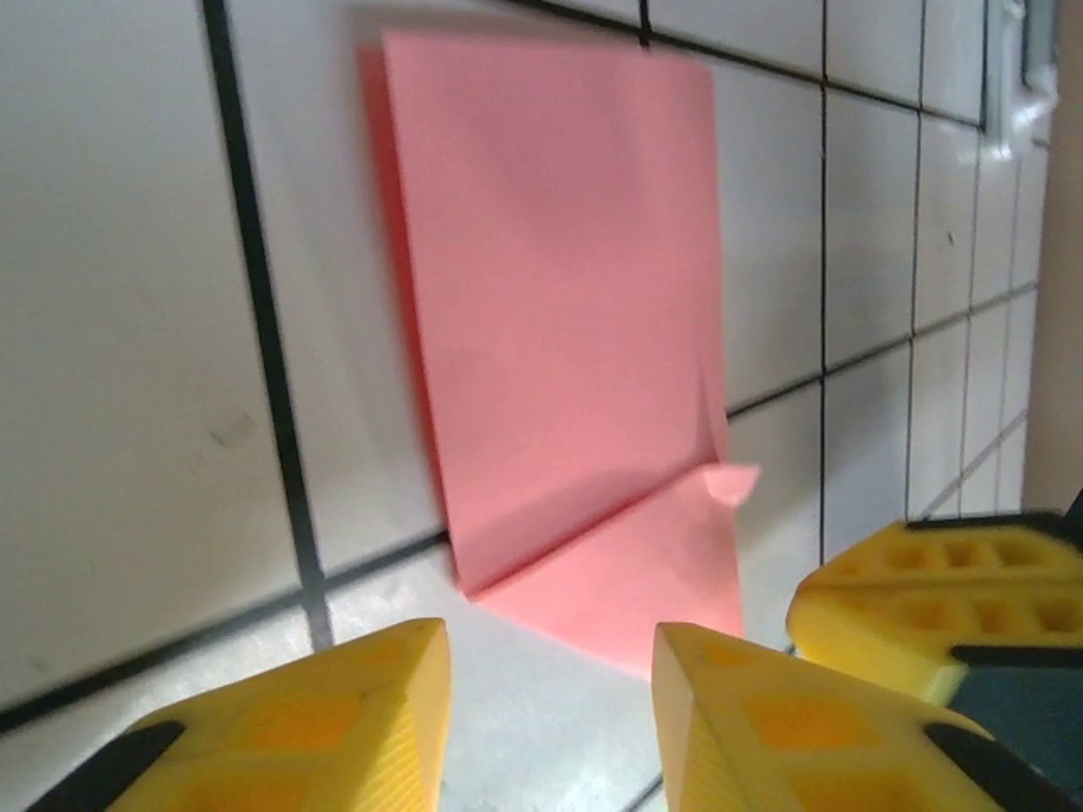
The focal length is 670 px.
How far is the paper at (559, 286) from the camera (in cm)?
15.2
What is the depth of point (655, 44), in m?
0.159
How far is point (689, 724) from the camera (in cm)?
7.4
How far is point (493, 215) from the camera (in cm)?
13.0
